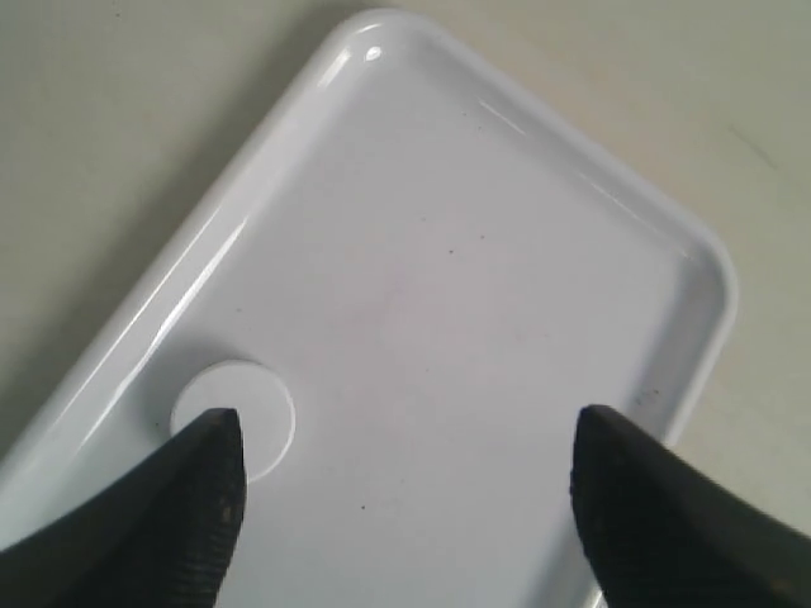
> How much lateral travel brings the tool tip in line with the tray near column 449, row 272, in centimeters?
Right by 1.7 centimeters.
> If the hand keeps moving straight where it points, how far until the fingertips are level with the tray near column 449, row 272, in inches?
4.9 inches.
